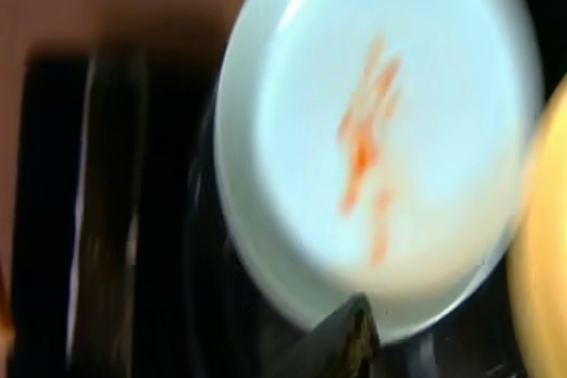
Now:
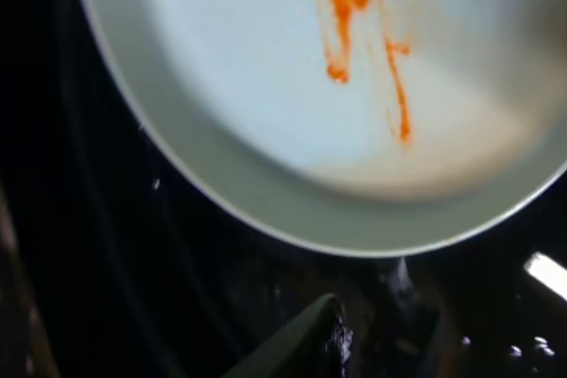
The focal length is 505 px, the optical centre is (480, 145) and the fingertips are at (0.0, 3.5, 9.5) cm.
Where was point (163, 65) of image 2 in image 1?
[250, 171]
